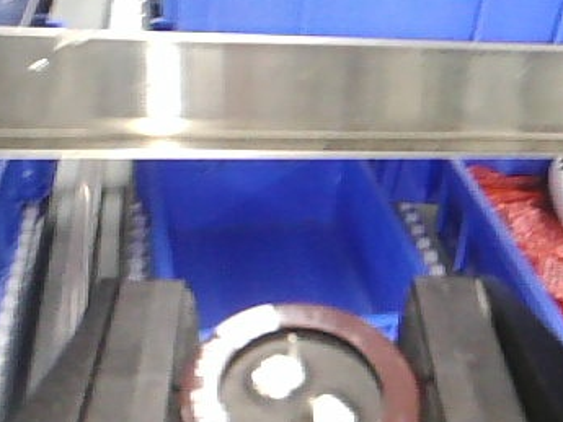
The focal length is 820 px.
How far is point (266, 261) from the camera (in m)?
1.17
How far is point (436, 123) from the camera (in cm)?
62.4
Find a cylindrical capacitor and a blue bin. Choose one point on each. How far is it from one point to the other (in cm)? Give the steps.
Cylindrical capacitor: pixel (301, 408), depth ≈ 8.7 cm
Blue bin: pixel (266, 227), depth ≈ 124.4 cm
Difference across the image ≈ 15.1 cm
Depth difference = 124.4 - 8.7 = 115.7 cm
Distance = √(difference across the image² + depth difference²) = √(15.1² + 115.7²) = 116.7 cm
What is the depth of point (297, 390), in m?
0.09
